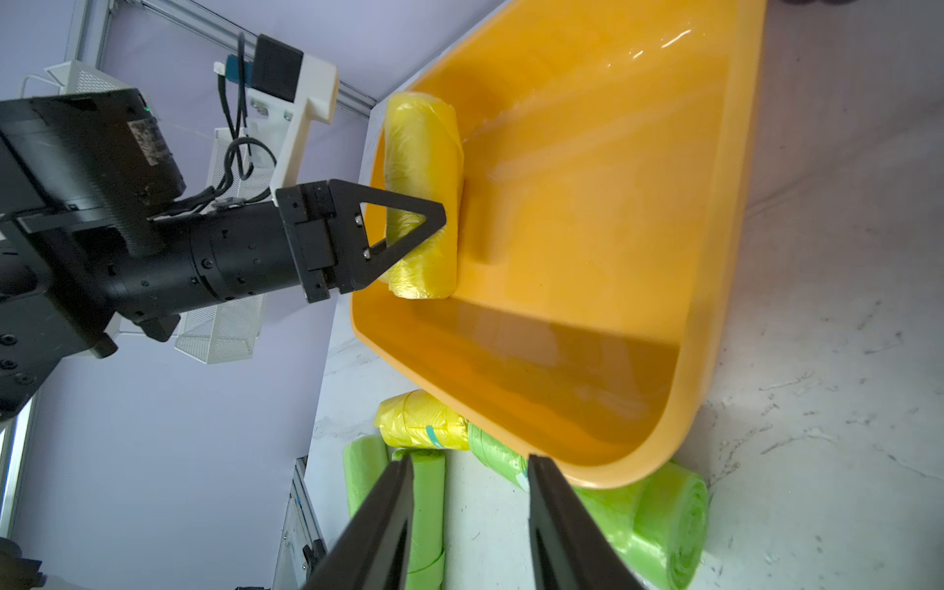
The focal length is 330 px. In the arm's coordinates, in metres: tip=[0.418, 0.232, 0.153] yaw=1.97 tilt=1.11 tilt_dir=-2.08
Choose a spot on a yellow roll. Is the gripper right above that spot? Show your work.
Yellow roll: at (421, 130)
Spot straight below the gripper: (590, 459)
Offset right in the image ≈ -0.105 m
Offset up in the image ≈ 0.211 m
Image right, in the arm's axes = (cos(yaw), sin(yaw)) = (cos(1.97), sin(1.97)) = (-0.389, 0.921)
Image up, in the arm's axes = (-sin(yaw), cos(yaw)) = (-0.921, -0.389)
Move = offset right × image right + offset up × image up = -0.105 × (-0.389, 0.921) + 0.211 × (-0.921, -0.389) = (-0.153, -0.179) m
New position = tip + move = (0.418, 0.232) + (-0.153, -0.179) = (0.265, 0.053) m
Length of the move = √((-0.153)² + (-0.179)²) = 0.235 m
Lined up (within 0.02 m)? 0.235 ≥ 0.02, so no
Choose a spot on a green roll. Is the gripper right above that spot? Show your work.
Green roll: at (365, 453)
Spot straight below the gripper: (590, 459)
Offset right in the image ≈ -0.315 m
Offset up in the image ≈ -0.029 m
Image right, in the arm's axes = (cos(yaw), sin(yaw)) = (cos(1.97), sin(1.97)) = (-0.389, 0.921)
Image up, in the arm's axes = (-sin(yaw), cos(yaw)) = (-0.921, -0.389)
Move = offset right × image right + offset up × image up = -0.315 × (-0.389, 0.921) + (-0.029) × (-0.921, -0.389) = (0.149, -0.279) m
New position = tip + move = (0.418, 0.232) + (0.149, -0.279) = (0.567, -0.047) m
Length of the move = √(0.149² + (-0.279)²) = 0.316 m
Lined up (within 0.02 m)? 0.316 ≥ 0.02, so no
